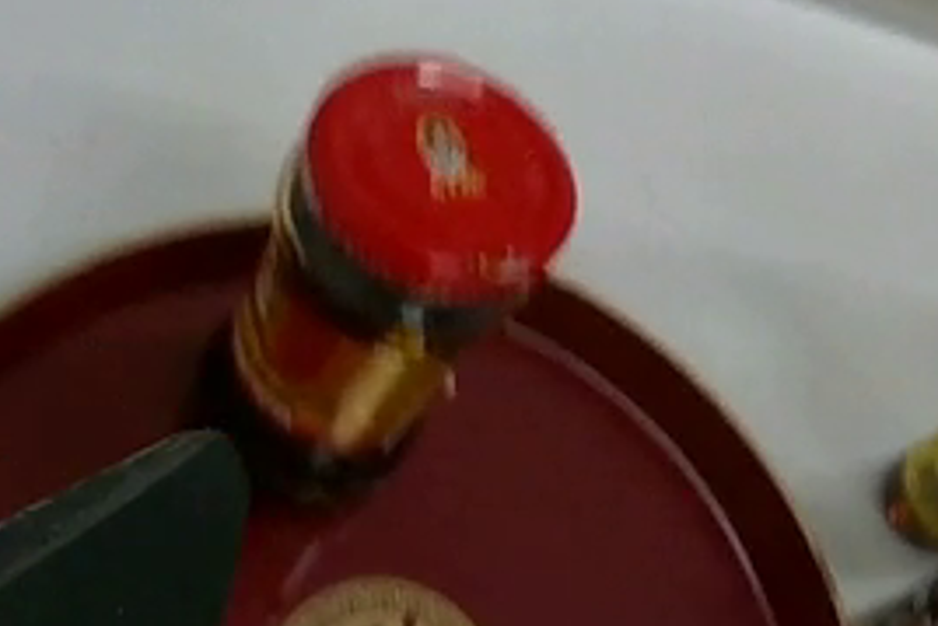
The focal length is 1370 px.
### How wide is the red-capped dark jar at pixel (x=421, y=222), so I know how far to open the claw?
About 2.2 inches.

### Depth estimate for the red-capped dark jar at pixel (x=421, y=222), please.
I'd estimate 11.9 inches.

